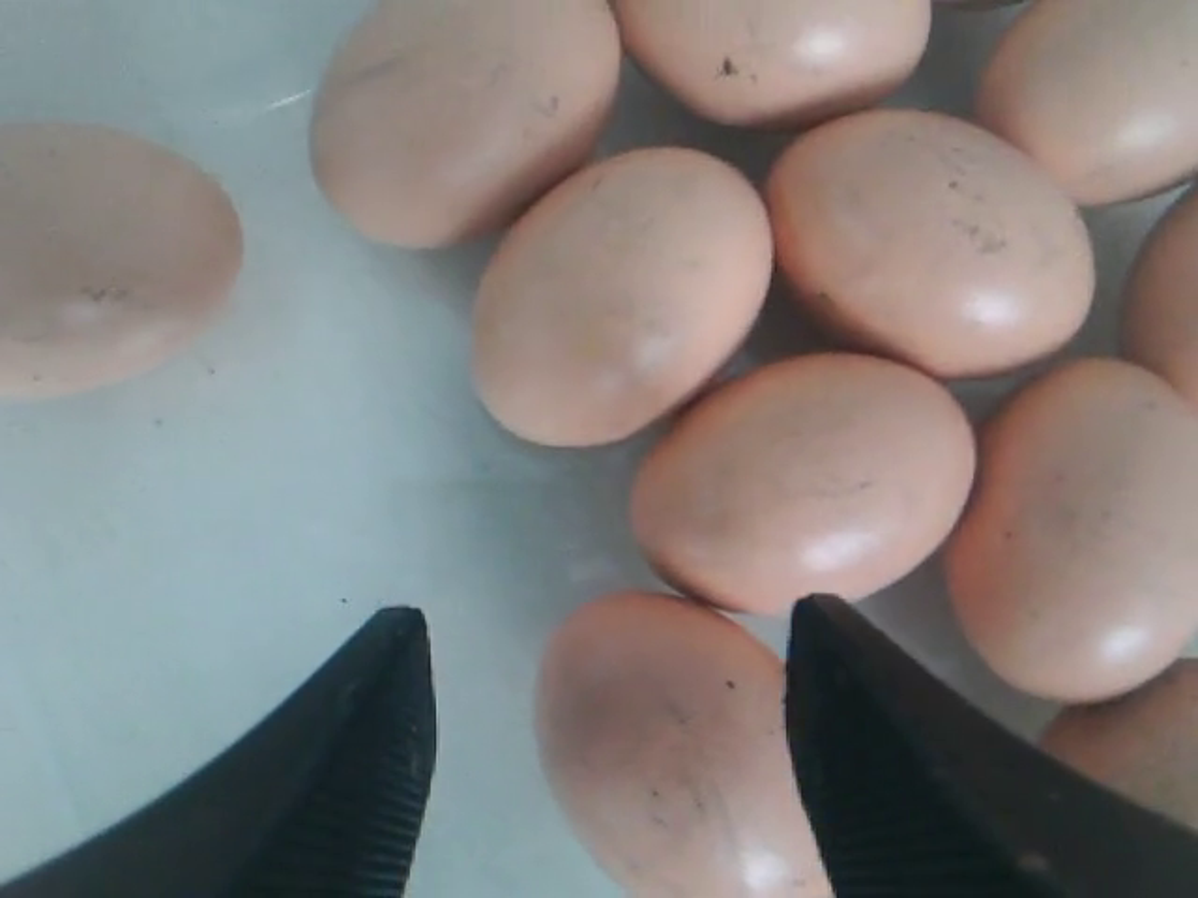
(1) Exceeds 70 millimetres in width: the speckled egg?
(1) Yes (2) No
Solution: (2) No
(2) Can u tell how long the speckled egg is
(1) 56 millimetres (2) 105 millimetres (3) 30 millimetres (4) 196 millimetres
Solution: (1) 56 millimetres
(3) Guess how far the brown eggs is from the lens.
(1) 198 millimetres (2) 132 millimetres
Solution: (2) 132 millimetres
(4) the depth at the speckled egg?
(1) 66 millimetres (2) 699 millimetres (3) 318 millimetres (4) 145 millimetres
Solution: (4) 145 millimetres
